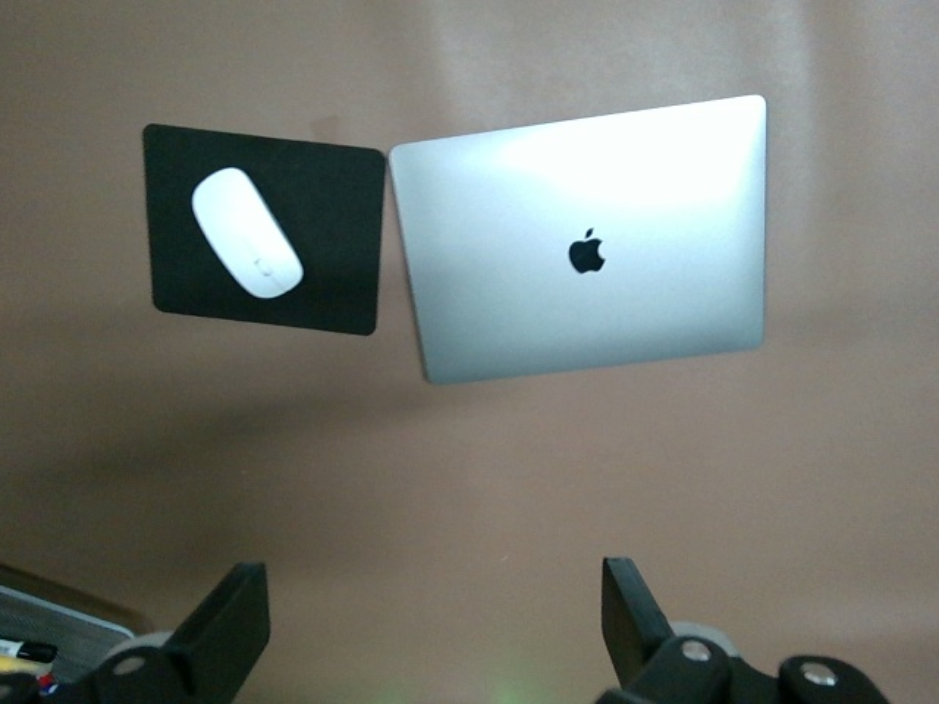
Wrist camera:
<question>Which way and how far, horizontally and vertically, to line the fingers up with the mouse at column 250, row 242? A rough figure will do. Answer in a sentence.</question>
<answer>It needs 0.18 meters to the left and 0.13 meters up.</answer>
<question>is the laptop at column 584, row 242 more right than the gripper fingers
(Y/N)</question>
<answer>Y</answer>
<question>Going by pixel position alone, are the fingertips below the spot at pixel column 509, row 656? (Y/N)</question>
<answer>N.</answer>
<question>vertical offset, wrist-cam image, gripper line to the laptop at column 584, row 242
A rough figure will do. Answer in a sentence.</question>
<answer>Shift 0.13 meters up to line up.</answer>
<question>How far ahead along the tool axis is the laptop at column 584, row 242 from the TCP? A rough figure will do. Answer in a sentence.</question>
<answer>The laptop at column 584, row 242 is 0.33 meters ahead.</answer>
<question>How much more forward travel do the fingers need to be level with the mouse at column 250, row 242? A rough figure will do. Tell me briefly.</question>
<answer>The mouse at column 250, row 242: 0.32 meters.</answer>
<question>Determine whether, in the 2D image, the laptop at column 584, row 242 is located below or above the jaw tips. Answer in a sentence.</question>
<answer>In the 2D image, the laptop at column 584, row 242 is above the jaw tips.</answer>
